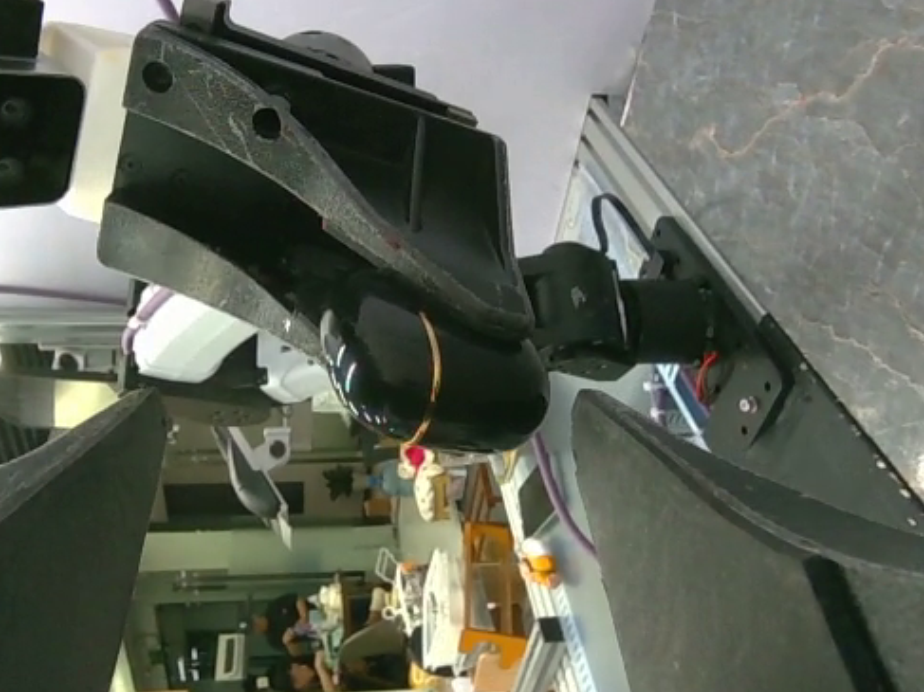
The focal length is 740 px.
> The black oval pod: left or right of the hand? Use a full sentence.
Horizontally, the black oval pod is offset from the gripper to the right.
